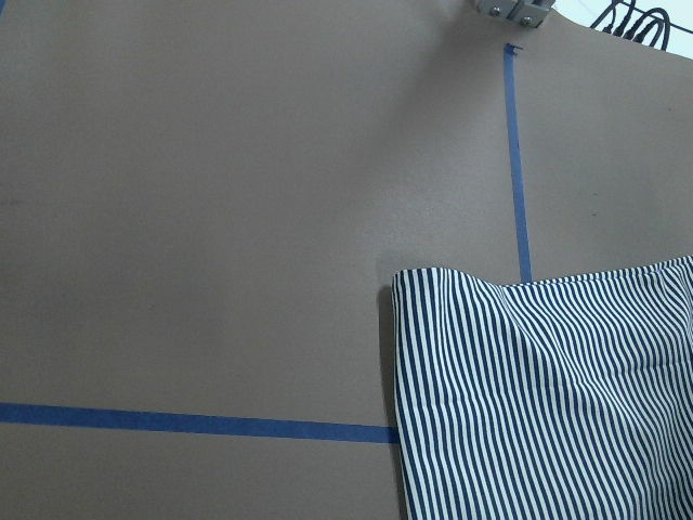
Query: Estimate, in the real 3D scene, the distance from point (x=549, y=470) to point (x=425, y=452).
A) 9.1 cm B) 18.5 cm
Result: A) 9.1 cm
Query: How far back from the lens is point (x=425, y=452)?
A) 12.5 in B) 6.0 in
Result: A) 12.5 in
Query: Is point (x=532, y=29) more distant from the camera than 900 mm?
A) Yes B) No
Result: B) No
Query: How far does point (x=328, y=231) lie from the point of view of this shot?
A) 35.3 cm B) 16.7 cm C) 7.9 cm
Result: A) 35.3 cm
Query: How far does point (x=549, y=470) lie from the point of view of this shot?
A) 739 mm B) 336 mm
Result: B) 336 mm
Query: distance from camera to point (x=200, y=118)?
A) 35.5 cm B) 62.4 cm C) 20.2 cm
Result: A) 35.5 cm
